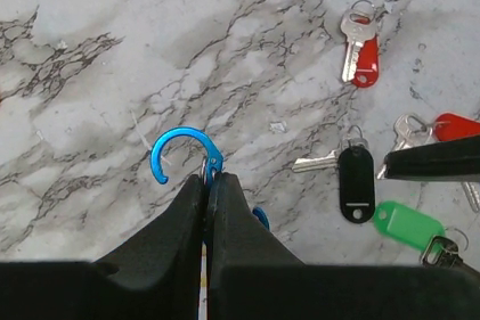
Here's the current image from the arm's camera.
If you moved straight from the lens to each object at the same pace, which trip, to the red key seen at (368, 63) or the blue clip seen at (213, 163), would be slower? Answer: the red key
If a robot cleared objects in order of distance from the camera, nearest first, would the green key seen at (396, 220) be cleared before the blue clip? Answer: no
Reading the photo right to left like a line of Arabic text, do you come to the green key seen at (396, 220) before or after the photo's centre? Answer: before
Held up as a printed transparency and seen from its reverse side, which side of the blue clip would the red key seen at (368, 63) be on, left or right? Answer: left
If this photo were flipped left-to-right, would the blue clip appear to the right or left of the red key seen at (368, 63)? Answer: right
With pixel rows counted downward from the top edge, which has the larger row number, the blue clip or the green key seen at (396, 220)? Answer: the green key
